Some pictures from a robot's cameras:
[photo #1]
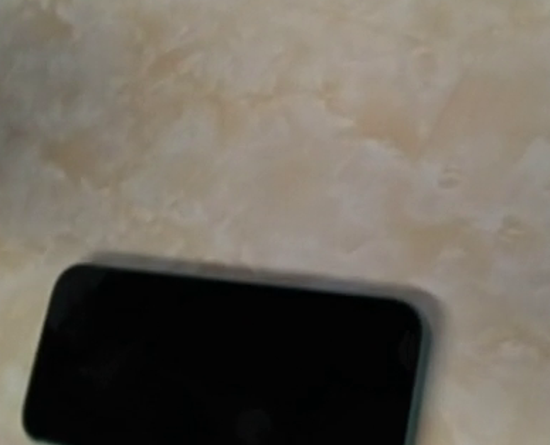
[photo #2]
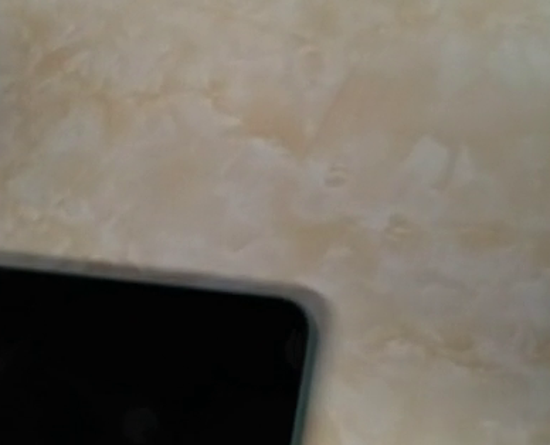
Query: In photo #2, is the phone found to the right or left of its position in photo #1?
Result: Left
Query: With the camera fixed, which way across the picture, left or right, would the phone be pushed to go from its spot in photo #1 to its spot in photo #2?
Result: Left
